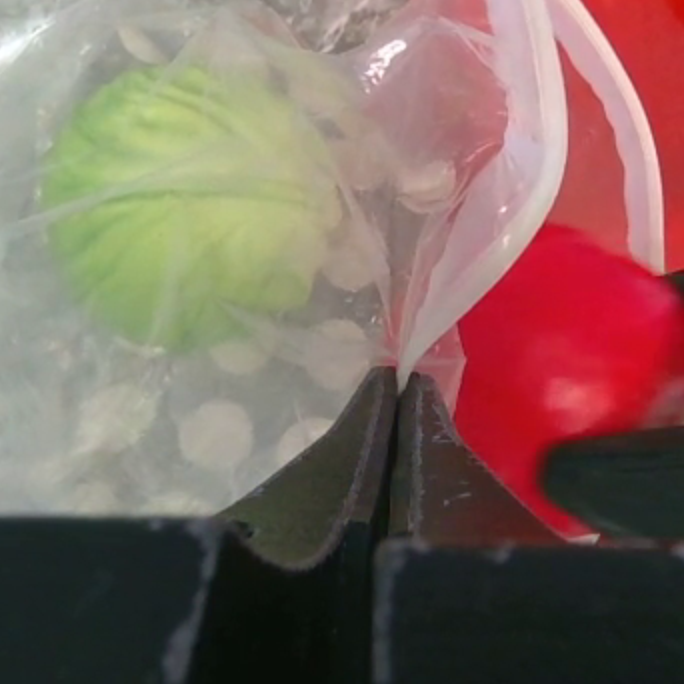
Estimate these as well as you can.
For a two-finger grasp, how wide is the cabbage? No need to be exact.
approx. 4 inches

